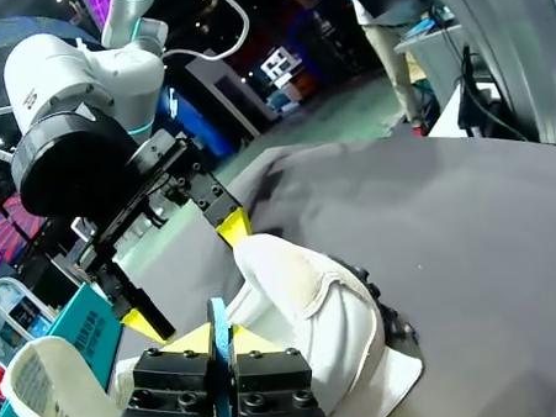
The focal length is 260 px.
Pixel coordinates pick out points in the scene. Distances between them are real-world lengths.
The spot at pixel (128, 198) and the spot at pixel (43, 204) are 6.3 cm apart.
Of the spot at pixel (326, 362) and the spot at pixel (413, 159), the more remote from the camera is the spot at pixel (413, 159).
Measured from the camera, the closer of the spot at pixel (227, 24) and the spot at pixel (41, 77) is the spot at pixel (41, 77).
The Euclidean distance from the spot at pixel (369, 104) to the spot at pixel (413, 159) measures 315.4 cm.
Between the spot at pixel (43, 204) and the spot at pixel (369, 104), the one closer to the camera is the spot at pixel (43, 204).
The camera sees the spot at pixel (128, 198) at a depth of 16.2 cm.
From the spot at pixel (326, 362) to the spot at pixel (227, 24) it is 694.9 cm.
